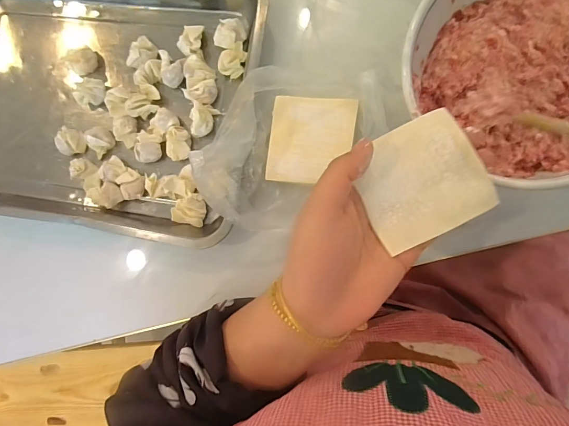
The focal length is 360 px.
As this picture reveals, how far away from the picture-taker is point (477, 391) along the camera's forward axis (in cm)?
23.8

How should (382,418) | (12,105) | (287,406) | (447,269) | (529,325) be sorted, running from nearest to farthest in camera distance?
1. (382,418)
2. (287,406)
3. (12,105)
4. (529,325)
5. (447,269)

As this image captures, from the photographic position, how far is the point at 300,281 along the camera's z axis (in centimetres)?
22.5

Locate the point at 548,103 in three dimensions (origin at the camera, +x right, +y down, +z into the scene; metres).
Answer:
(0.198, -0.080, 0.294)

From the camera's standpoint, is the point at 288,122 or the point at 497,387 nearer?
the point at 497,387

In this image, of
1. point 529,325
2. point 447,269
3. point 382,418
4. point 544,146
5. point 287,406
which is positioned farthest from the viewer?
point 447,269

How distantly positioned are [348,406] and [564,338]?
0.437 metres

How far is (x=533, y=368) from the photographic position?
0.459 metres

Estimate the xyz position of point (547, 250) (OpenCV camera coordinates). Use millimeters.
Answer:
(371, 57, 533)

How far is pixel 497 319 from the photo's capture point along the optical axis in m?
0.487

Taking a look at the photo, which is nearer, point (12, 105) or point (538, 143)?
point (538, 143)

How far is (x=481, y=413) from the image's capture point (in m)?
0.216

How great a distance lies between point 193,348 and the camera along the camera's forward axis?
27.4 centimetres

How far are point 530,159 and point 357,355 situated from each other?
0.211 m

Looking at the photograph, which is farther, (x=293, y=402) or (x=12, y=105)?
(x=12, y=105)

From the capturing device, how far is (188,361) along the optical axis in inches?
10.49

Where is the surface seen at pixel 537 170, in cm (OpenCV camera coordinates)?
(20.2, -3.2, 30.7)

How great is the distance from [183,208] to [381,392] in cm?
26.7

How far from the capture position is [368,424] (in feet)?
0.662

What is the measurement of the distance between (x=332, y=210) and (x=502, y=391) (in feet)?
0.550

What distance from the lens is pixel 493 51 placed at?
12.31 inches

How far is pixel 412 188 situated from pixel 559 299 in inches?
16.32

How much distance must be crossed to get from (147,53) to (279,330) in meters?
0.331
